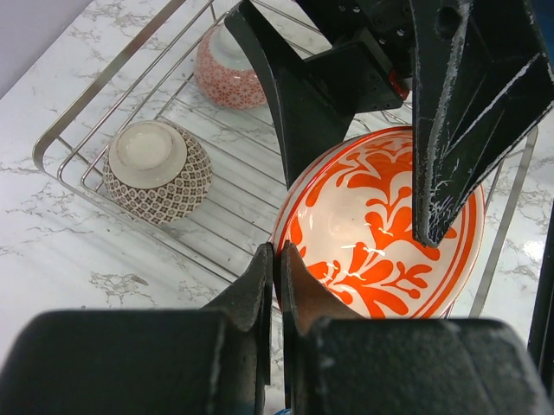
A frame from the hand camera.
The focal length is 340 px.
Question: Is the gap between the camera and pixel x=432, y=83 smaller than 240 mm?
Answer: yes

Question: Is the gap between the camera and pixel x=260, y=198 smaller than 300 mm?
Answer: no

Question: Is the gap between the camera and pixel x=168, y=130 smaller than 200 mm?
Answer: no

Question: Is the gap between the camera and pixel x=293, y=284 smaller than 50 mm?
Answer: no

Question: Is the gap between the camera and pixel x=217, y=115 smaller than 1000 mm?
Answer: yes

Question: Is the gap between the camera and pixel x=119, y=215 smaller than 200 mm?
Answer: no

